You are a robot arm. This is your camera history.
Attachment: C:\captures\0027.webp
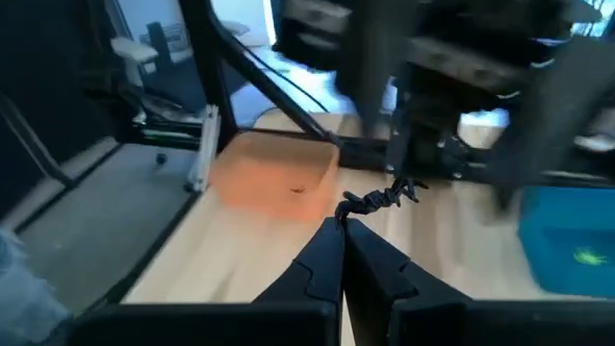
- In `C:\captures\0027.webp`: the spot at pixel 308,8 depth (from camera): 16 cm
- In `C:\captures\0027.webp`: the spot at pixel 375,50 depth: 12 cm
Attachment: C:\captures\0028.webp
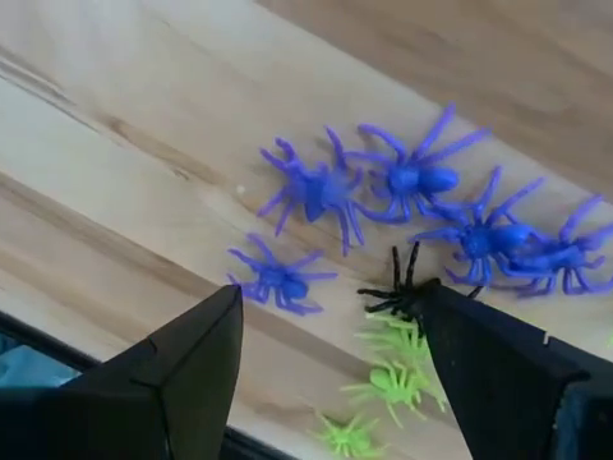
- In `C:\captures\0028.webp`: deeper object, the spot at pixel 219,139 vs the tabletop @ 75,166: The tabletop @ 75,166
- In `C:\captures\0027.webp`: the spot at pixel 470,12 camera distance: 15 cm
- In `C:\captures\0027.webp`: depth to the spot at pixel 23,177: 180 cm
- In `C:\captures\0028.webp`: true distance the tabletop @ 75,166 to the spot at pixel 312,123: 8 cm
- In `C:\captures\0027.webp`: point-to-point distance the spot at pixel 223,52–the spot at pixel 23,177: 188 cm
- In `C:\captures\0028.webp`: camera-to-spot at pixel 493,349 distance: 7 cm
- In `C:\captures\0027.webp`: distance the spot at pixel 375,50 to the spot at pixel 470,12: 6 cm
